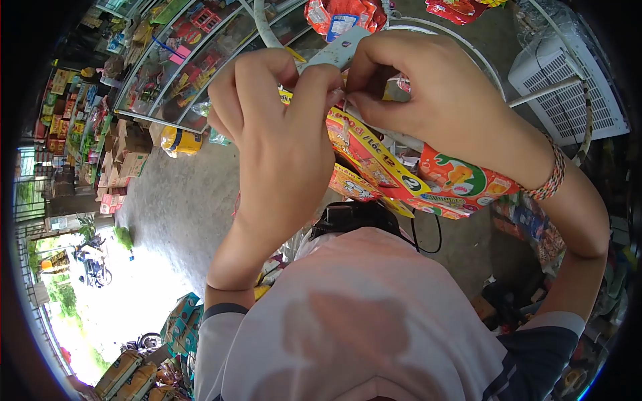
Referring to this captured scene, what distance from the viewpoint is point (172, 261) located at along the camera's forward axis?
1.832m

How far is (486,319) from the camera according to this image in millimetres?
911

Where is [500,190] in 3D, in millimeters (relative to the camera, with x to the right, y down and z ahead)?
(146, -12, 131)

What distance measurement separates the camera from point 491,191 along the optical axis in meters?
0.137

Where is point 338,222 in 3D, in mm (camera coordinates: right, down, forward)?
(16, 33, 393)

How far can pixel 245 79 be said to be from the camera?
8.3 cm

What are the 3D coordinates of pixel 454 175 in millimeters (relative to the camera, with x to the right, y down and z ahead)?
(101, -24, 144)

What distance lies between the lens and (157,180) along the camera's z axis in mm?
1729

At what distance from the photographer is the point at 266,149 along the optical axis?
10.9 cm

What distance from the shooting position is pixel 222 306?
0.720ft

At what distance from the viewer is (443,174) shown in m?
0.148

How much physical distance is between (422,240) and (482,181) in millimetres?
1299

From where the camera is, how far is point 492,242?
1.172m

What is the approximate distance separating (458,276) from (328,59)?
5.530ft
